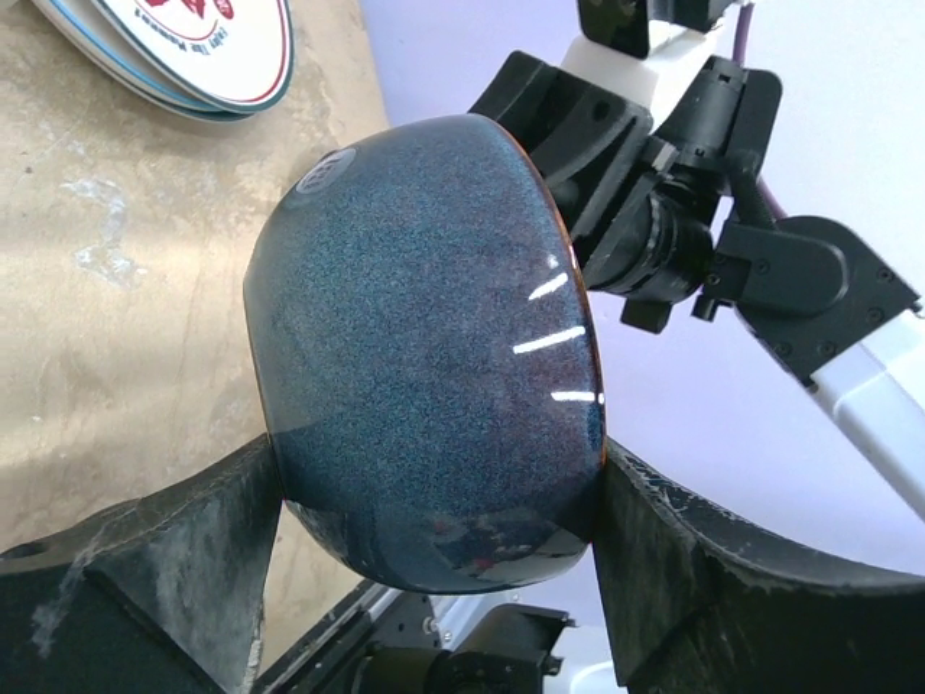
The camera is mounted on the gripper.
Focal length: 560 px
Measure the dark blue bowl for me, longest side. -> The longest measurement of the dark blue bowl is around 114 mm.
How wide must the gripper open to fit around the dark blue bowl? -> From the image, the width of the dark blue bowl is estimated at 75 mm.
